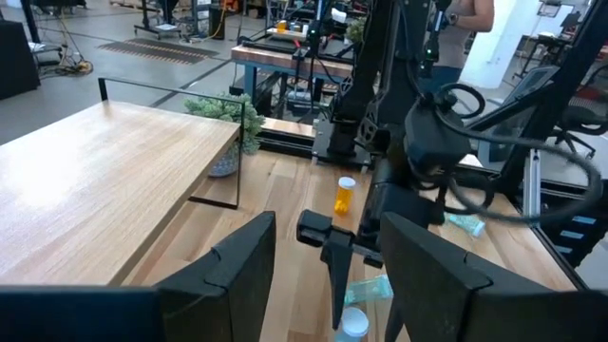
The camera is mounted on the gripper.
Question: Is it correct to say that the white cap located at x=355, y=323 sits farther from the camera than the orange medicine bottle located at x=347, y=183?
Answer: no

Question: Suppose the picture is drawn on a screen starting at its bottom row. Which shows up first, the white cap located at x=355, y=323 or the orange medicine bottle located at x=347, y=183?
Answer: the white cap

